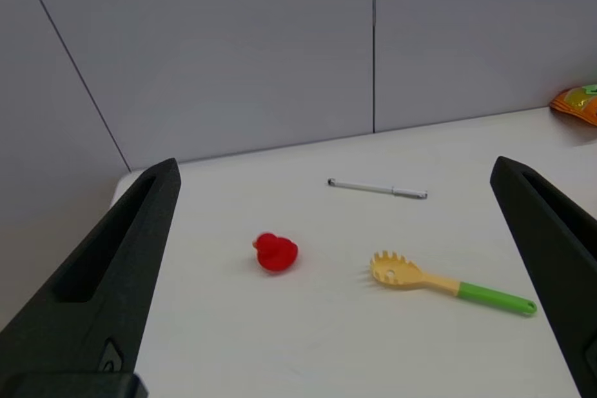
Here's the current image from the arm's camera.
[request] If the column index for the green handle were accidentally copied from the red rubber duck, would it be too small or too large, with columns numbered left to right?
A) too small
B) too large
[reply] A
[request] If the wrist camera were rolled a full turn about its viewing axis before the shot, which side of the red rubber duck would the green handle appear on, left or right?
A) right
B) left
[reply] A
